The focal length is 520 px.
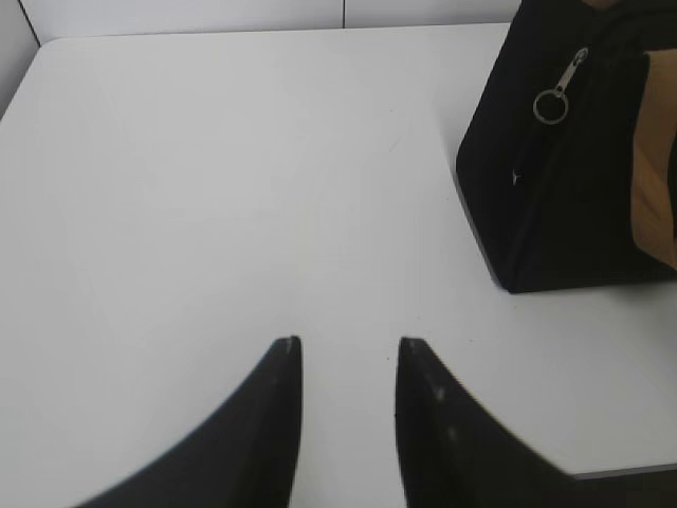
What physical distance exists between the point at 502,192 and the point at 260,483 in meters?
0.336

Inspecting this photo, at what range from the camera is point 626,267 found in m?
0.376

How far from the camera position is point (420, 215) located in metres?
0.446

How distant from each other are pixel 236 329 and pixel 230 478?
0.306 metres

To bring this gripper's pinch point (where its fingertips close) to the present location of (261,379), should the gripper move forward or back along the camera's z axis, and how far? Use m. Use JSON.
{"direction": "back", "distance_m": 0.024}

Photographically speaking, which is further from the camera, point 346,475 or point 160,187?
point 160,187

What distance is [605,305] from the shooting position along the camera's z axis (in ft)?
1.263

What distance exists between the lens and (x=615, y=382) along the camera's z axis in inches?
13.50

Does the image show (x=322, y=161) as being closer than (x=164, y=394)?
No

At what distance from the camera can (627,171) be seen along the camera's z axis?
1.043ft

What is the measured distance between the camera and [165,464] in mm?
71

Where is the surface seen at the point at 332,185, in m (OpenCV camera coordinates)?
(-0.008, -0.049, 0.469)

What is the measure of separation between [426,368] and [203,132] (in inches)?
18.27

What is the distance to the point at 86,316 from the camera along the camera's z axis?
37.0cm

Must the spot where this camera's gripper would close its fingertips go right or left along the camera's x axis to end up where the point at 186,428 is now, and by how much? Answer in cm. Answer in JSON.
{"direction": "left", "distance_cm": 9.6}

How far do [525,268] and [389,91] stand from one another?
291mm

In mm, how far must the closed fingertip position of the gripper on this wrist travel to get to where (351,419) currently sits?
217

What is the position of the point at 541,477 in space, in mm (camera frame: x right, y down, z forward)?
(26, 31, 68)

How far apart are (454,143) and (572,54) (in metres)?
0.222

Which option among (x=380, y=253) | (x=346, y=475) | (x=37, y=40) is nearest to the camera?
(x=346, y=475)

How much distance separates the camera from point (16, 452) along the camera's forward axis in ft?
1.007

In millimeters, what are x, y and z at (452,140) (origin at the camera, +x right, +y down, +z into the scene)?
(110, -99, 519)

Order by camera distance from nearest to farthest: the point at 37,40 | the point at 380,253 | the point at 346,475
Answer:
the point at 346,475
the point at 380,253
the point at 37,40

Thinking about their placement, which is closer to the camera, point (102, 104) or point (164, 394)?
point (164, 394)

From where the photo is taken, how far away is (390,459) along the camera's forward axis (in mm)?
306

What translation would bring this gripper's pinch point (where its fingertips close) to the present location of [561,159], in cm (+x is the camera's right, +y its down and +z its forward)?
(12.9, -8.0, 19.3)

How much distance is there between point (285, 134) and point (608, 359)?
0.344 meters
